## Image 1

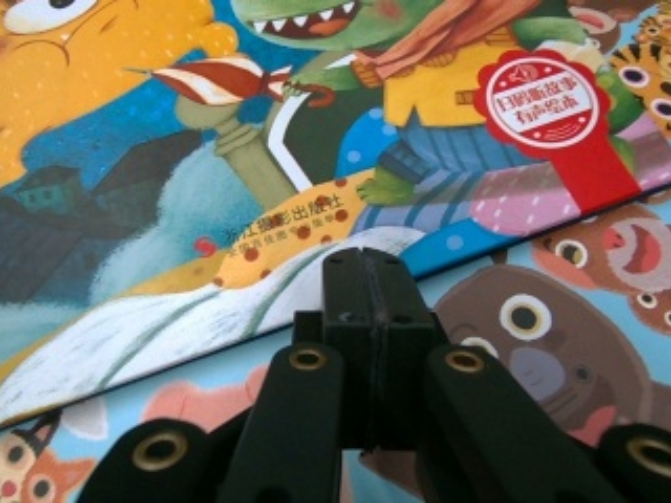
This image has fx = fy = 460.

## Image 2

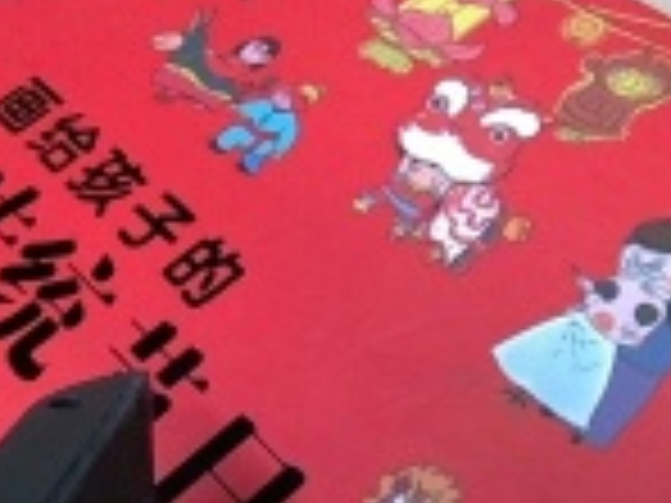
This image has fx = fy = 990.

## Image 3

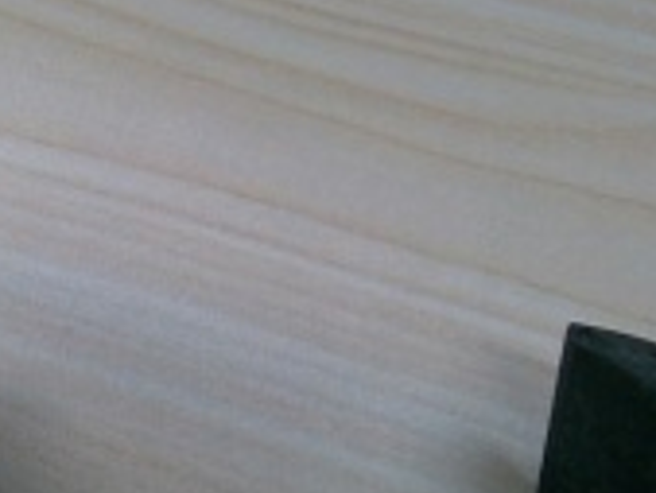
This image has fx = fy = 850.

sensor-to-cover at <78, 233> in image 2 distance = 133 mm
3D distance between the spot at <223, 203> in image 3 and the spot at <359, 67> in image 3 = 36 mm
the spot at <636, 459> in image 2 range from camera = 102 mm
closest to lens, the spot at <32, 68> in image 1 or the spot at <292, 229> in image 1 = the spot at <292, 229> in image 1
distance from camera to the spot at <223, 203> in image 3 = 125 mm
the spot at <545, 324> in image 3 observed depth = 122 mm
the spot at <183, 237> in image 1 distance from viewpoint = 114 mm
